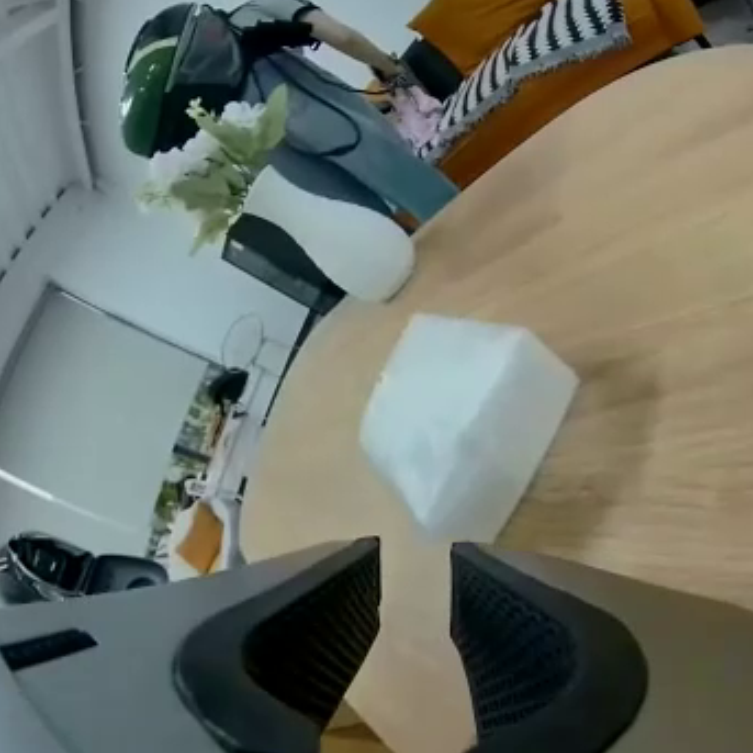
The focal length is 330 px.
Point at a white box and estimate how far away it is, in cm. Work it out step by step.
Location: (468, 400)
Endpoints: (413, 514), (507, 325)
Size in the image = √((507 - 413)² + (514 - 325)²) = 211 px
Real size ≈ 8.8 cm
Distance from the camera = focal length × real size / size in the image = 330 × 8.8 / 211 = 13.8 cm
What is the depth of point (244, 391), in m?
2.898
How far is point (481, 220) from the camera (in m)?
0.298
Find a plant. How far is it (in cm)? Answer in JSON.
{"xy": [205, 178], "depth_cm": 28.6}
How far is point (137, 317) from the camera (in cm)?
244.1
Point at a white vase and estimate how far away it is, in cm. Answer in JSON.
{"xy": [356, 244], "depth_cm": 35.0}
